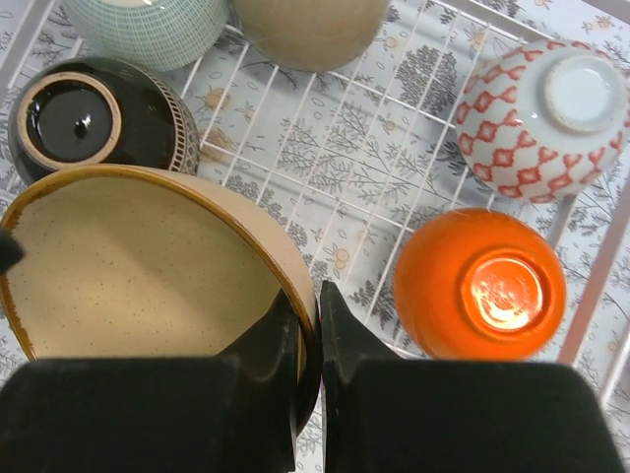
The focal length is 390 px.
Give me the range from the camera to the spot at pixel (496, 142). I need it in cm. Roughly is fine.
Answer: 25 cm
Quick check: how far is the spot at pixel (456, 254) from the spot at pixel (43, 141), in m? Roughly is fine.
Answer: 0.24 m
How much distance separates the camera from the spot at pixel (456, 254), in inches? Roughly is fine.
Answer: 9 in
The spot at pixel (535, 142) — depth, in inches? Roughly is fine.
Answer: 9 in
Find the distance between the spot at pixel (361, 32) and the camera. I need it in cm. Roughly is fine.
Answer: 25 cm
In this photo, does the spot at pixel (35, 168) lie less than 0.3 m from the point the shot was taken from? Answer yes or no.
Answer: Yes
